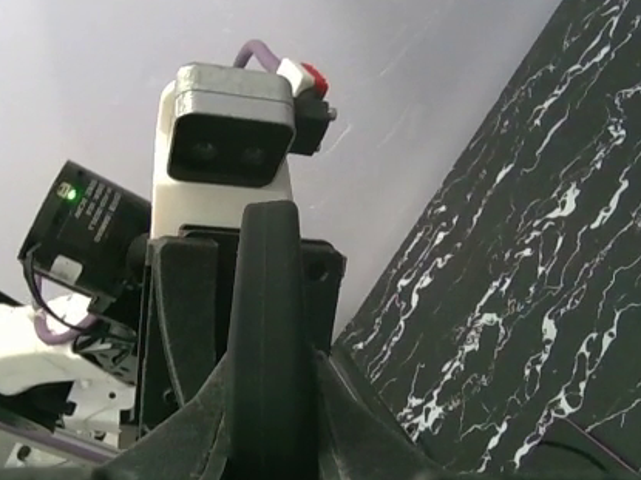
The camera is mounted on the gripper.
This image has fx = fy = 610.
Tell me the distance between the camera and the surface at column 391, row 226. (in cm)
89.0 centimeters
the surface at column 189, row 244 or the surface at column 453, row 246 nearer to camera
the surface at column 189, row 244
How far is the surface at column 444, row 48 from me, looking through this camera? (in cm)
84.9 centimeters
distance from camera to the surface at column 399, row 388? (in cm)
69.8 centimeters
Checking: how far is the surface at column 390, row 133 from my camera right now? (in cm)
86.1 centimeters
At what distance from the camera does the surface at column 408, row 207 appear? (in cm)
88.1 centimeters
